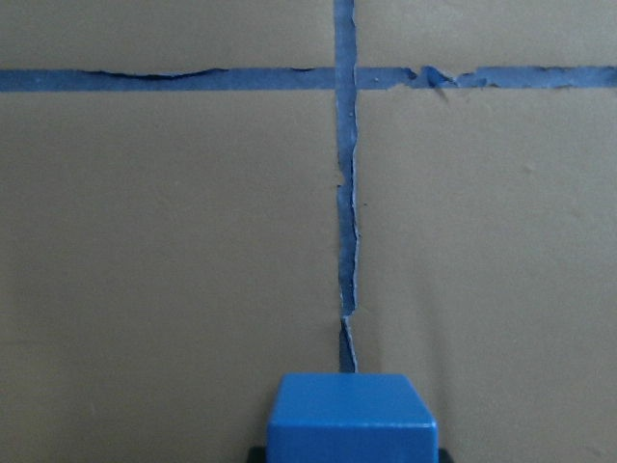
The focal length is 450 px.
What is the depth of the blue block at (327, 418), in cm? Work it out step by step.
True size ≈ 5.1 cm
Endpoints: (270, 418), (433, 418)
Size in pixels = 433 − 270 = 163 px
Depth = focal length × true size / size in pixels = 450 × 5.1 / 163 = 14.1 cm
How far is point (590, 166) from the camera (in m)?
0.199
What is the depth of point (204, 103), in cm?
19.6
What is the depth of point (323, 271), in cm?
19.5
